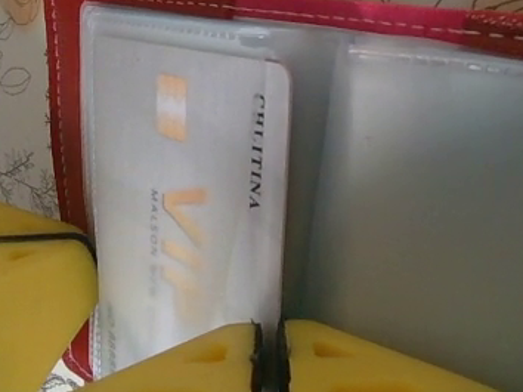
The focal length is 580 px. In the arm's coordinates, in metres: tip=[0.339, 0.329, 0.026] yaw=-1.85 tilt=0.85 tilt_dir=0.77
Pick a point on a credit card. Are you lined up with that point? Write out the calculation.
Credit card: at (192, 188)
Going straight down, the gripper lands at: (315, 327)
Gap right in the image ≈ -0.015 m
Gap up in the image ≈ 0.025 m
Image right, in the arm's axes = (cos(yaw), sin(yaw)) = (cos(-1.85), sin(-1.85)) = (-0.276, -0.961)
Image up, in the arm's axes = (-sin(yaw), cos(yaw)) = (0.961, -0.276)
Move = gap right × image right + gap up × image up = -0.015 × (-0.276, -0.961) + 0.025 × (0.961, -0.276) = (0.028, 0.008) m
New position = tip + move = (0.339, 0.329) + (0.028, 0.008) = (0.367, 0.337) m
Length of the move = √(0.028² + 0.008²) = 0.029 m
Lined up (within 0.02 m)? 0.029 ≥ 0.02, so no
